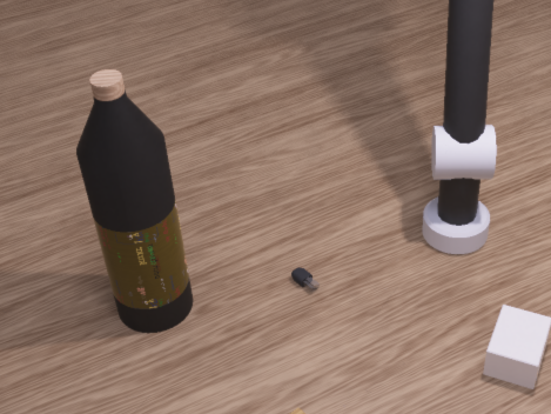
Checking: how far is point column 107, row 152 from my camera right now, in cm? Leave out the unit.
83.2
Checking: how far is the block at column 517, row 346 from my camera right now, in cm? Leave out the unit.
89.3
Checking: how far is the bottle at column 134, row 208 from my camera right now, in cm? Leave out the unit.
86.8
Checking: how far is the plug at column 304, row 279 from my camera right now, in cm? Leave out the unit.
102.0
Checking: how far is point column 484, row 31 from my camera right now, in cm? Leave out the unit.
91.7
